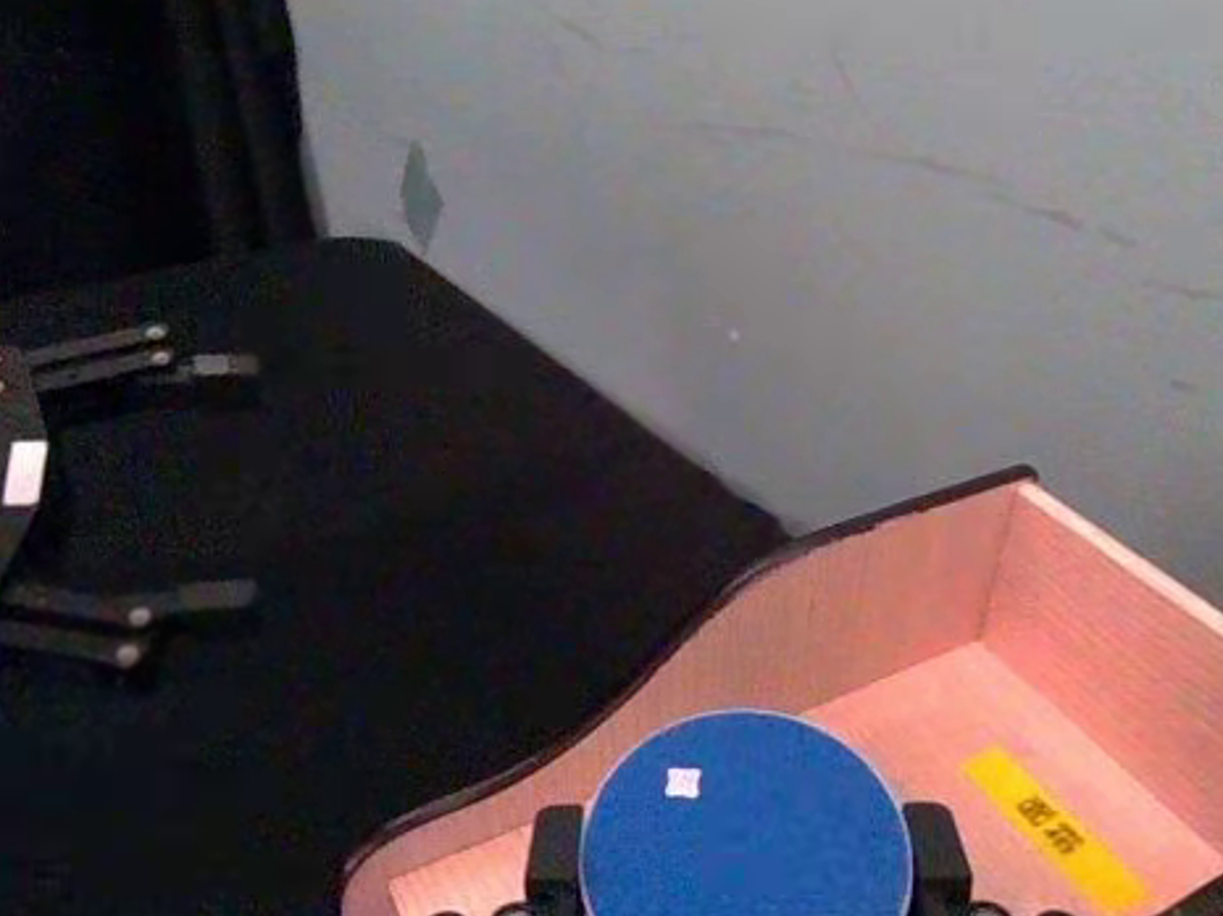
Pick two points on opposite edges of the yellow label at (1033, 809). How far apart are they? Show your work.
Real size: about 5.0 cm
Endpoints: (976, 755), (1133, 906)
Size in the image = sqrt((1133 - 976)^2 + (906 - 755)^2) = 218 px
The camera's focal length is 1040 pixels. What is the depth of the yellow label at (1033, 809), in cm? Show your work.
Distance from the camera = focal length * real size / size in the image = 1040 * 5.0 / 218 = 23.9 cm
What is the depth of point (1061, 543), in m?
0.26
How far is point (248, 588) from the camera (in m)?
0.26
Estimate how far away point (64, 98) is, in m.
0.75
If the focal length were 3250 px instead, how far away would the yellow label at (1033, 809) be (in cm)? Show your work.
Distance from the camera = focal length * real size / size in the image = 3250 * 5.0 / 218 = 74.5 cm
